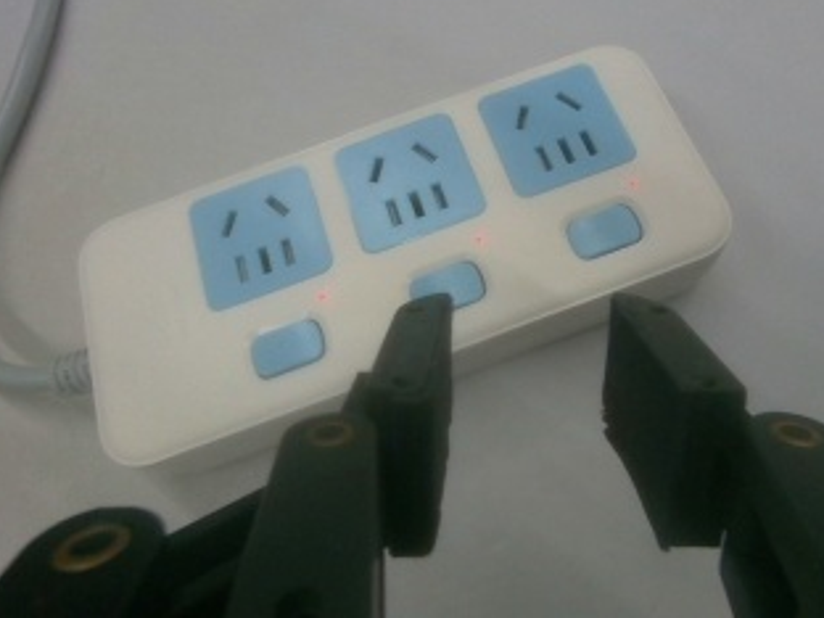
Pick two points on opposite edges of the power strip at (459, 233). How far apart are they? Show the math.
True size ≈ 16.3 cm
Edge pixels: (94, 366), (693, 149)
Size in the image = √((693 − 94)² + (366 − 149)²) = 637 px
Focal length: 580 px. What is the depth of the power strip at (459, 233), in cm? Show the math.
Depth = focal length × true size ÷ size in the image = 580 × 16.3 ÷ 637 = 14.8 cm
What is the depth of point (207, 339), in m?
0.144
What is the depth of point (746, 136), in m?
0.183
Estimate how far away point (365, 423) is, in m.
0.072
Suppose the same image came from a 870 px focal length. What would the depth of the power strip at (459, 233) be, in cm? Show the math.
Depth = focal length × true size ÷ size in the image = 870 × 16.3 ÷ 637 = 22.3 cm
